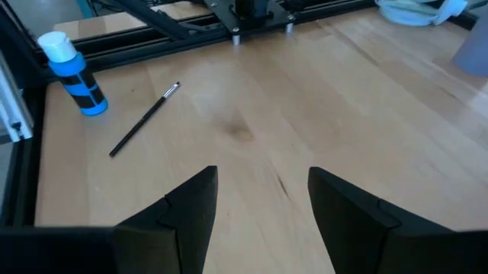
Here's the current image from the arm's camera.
What's the blue bottle at pixel (66,63)'s width (cm)?
3.3 centimetres
Estimate how far from the lens the blue bottle at pixel (66,63) is. Measure in cm.
26.4 centimetres
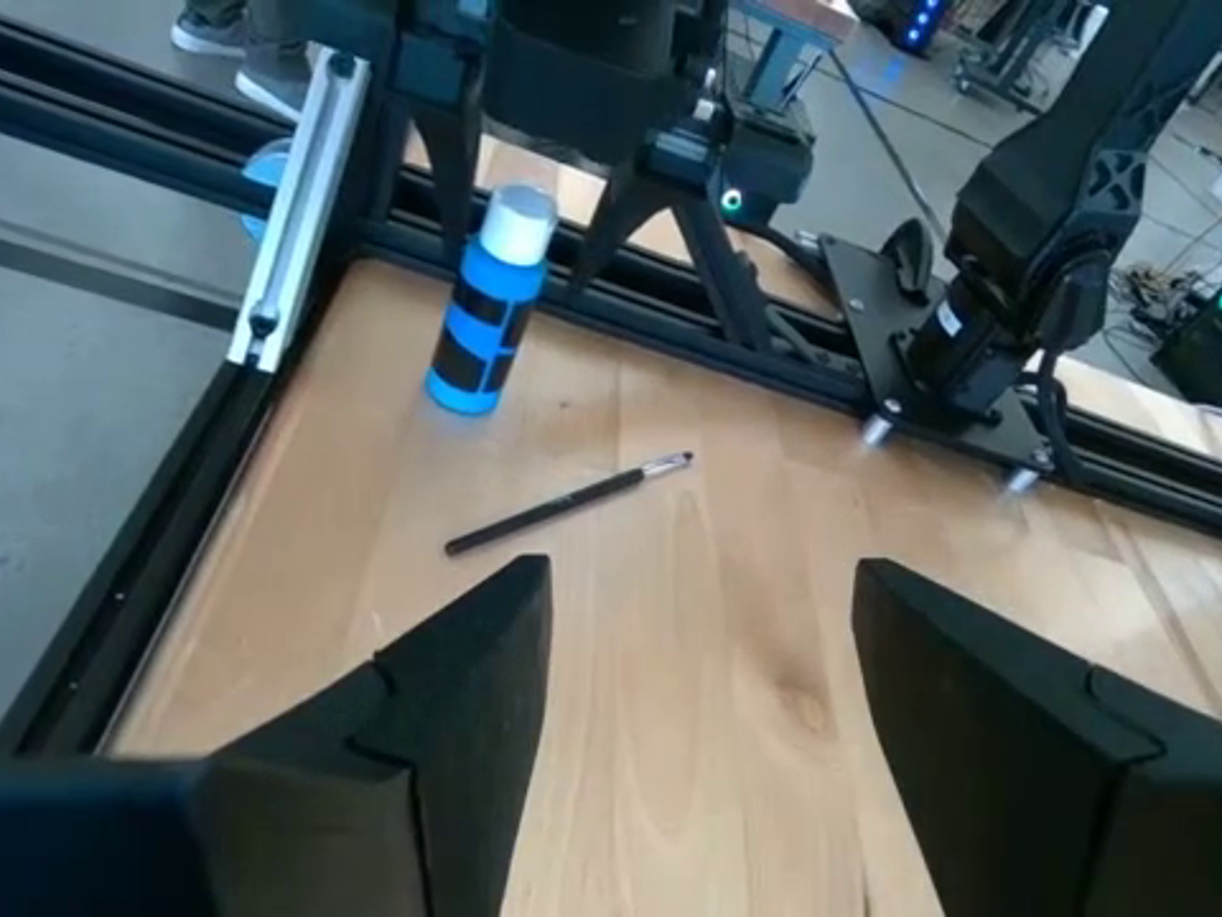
Estimate how far from the lens the blue bottle at pixel (505,253) is. Measure in cm.
31.5 centimetres
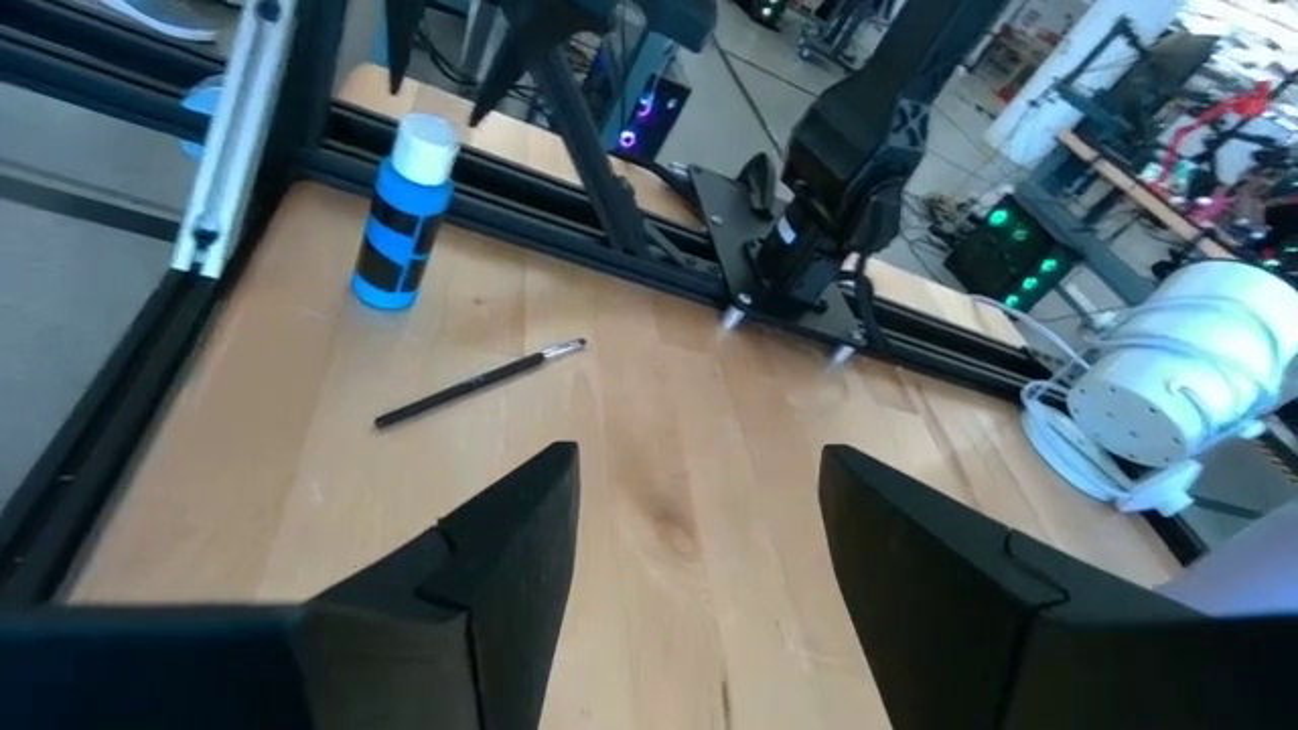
Estimate how far from the lens the blue bottle at pixel (412,185) is. Measure in cm.
30.1 centimetres
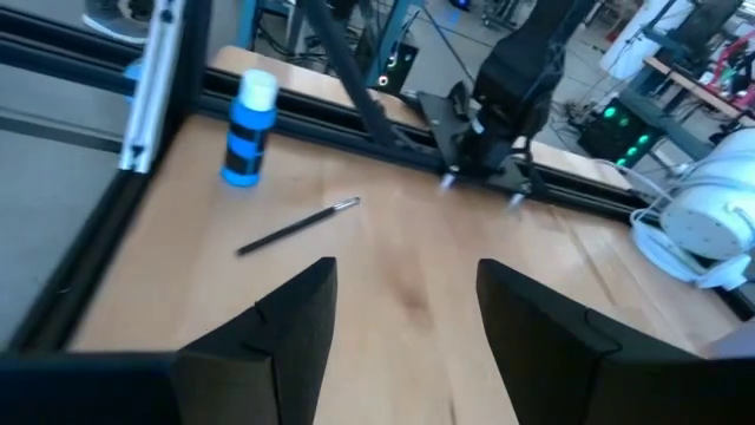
Estimate how far from the lens the blue bottle at pixel (253,105) is. Measure in cm.
29.5 centimetres
